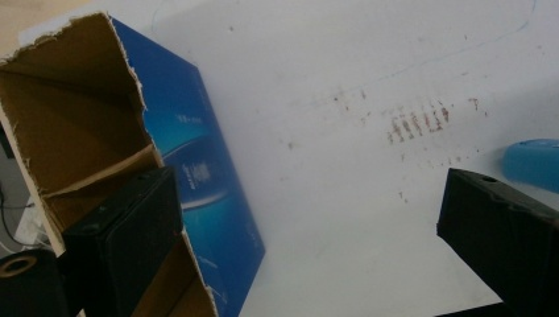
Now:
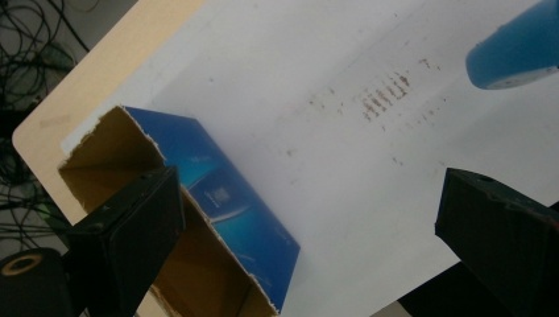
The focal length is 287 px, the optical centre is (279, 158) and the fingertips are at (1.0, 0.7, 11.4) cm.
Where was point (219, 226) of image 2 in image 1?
[188, 215]
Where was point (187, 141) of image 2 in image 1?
[179, 93]
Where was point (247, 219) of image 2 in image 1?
[220, 209]
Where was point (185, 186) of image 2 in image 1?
[162, 153]
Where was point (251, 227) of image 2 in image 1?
[221, 219]
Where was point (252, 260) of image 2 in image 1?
[213, 267]
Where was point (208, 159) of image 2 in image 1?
[198, 122]
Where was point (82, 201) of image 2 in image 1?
[14, 122]
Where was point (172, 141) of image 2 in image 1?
[160, 87]
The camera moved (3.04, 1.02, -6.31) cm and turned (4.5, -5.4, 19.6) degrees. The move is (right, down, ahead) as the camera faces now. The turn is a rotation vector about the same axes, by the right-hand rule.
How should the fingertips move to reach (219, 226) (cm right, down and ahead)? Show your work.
Match in image 1: (188, 215)
Lens distortion: small
With the camera's turn undone = (188, 215) rotated by (-4.5, 5.4, -19.6) degrees = (243, 260)
Parallax in y = 260 - 226 = 34 px
Pixels from centre = 260 - 158 = 102 px
Depth = (focal length * move down - pixels from centre * move ahead) / parallax = (287 * 1.02 - 102 * (-6.31)) / 34 = (292.74 - (-643.62)) / 34 = 936.36 / 34 = 27.5 cm
Right of the camera = (x - centre x) * depth / focal length = (219 - 279) * 27.5 / 287 = -5.7 cm
Down from the camera = (y - centre y) * depth / focal length = (226 - 158) * 27.5 / 287 = 6.5 cm
From the fingertips = (right, down, depth) - fingertips = (-5.7, 6.5, 27.5) - (1.0, 0.7, 11.4) = (-6.7, 5.8, 16.1) cm
Between the fingers? no
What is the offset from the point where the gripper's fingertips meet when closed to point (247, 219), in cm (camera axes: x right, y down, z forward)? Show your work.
Match in image 1: (220, 209)
Lens distortion: small
With the camera's turn undone = (220, 209) rotated by (-4.5, 5.4, -19.6) degrees = (271, 244)
Parallax in y = 244 - 219 = 25 px
Pixels from centre = 244 - 158 = 86 px
Depth = (focal length * move down - pixels from centre * move ahead) / parallax = (287 * 1.02 - 86 * (-6.31)) / 25 = (292.74 - (-542.66)) / 25 = 835.4 / 25 = 33.4 cm
Right of the camera = (x - centre x) * depth / focal length = (247 - 279) * 33.4 / 287 = -3.7 cm
Down from the camera = (y - centre y) * depth / focal length = (219 - 158) * 33.4 / 287 = 7.1 cm
From the fingertips = (right, down, depth) - fingertips = (-3.7, 7.1, 33.4) - (1.0, 0.7, 11.4) = (-4.7, 6.4, 22.0) cm
Between the fingers? no
